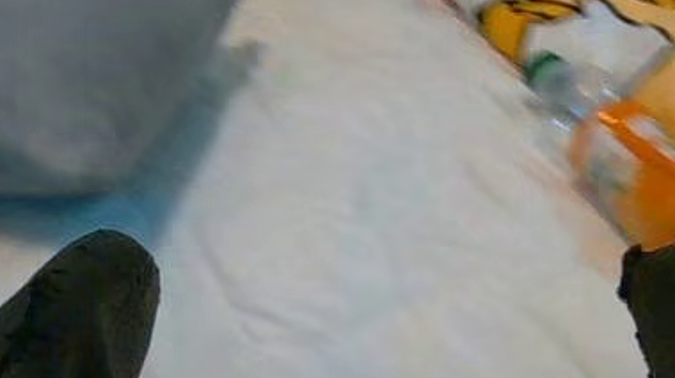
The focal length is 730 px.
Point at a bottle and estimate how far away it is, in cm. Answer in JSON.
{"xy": [659, 192], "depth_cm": 35.0}
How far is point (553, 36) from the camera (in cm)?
49.4
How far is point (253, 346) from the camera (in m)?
0.34
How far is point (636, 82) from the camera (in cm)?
42.2
